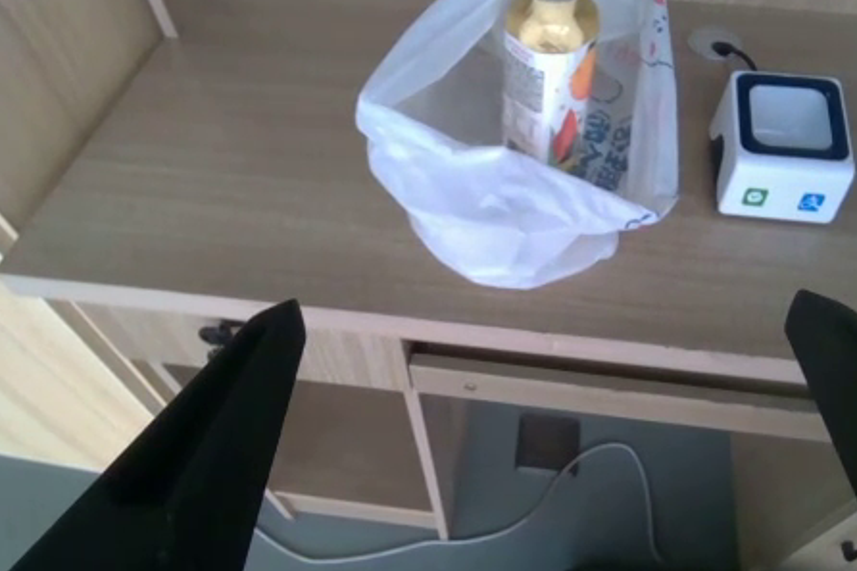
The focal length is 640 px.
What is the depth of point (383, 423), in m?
1.073
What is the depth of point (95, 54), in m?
0.595
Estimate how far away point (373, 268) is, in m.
0.499
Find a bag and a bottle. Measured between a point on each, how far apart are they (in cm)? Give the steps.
Bag: pixel (519, 223), depth ≈ 42.1 cm
Bottle: pixel (554, 14), depth ≈ 43.8 cm
Offset across the image ≈ 15.1 cm
Depth offset = 43.8 − 42.1 = 1.7 cm
Distance = √(offset across the image² + depth offset²) = √(15.1² + 1.7²) = 15.2 cm
